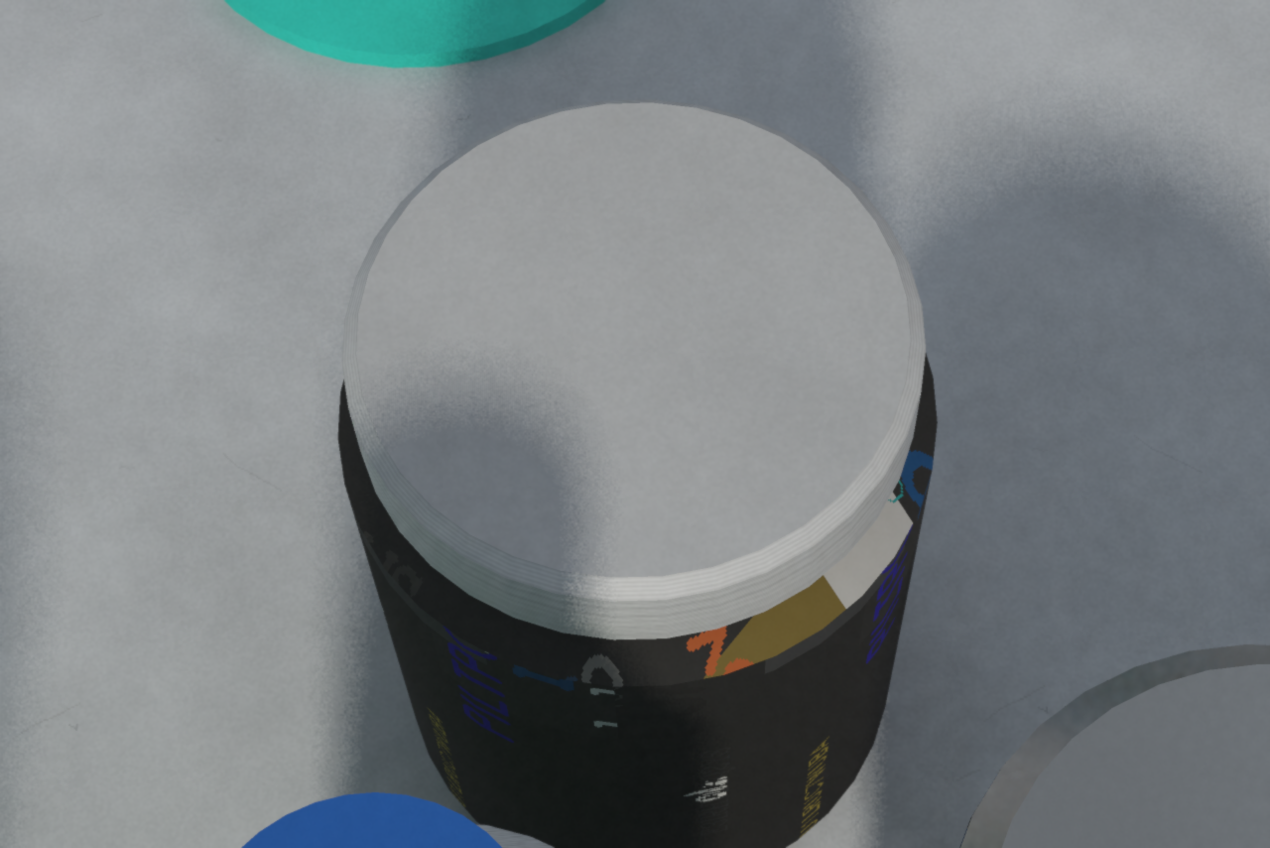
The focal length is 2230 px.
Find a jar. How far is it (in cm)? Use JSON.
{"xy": [640, 473], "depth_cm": 25.8}
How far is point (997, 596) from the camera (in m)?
0.365
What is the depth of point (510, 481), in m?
0.258
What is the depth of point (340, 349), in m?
0.391
